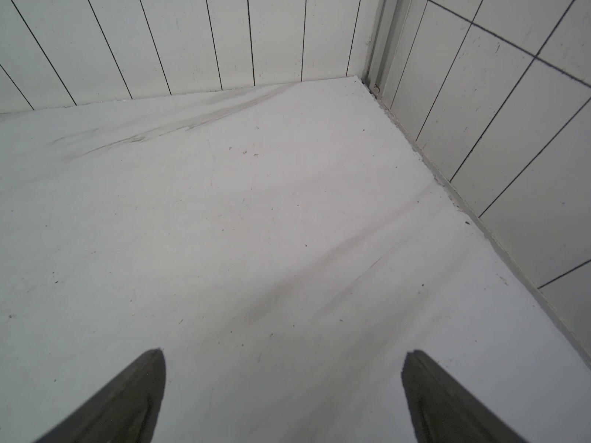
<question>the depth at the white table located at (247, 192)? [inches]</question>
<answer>9.4 inches</answer>
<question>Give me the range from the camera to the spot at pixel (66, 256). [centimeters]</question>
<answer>19.1 centimeters</answer>
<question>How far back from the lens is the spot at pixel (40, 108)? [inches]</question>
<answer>12.8 inches</answer>
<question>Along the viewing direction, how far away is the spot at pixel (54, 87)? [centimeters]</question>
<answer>31.3 centimeters</answer>
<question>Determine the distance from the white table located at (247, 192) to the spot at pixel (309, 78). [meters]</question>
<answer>0.237 meters</answer>
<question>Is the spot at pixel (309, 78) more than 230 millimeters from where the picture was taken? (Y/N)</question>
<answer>Y</answer>
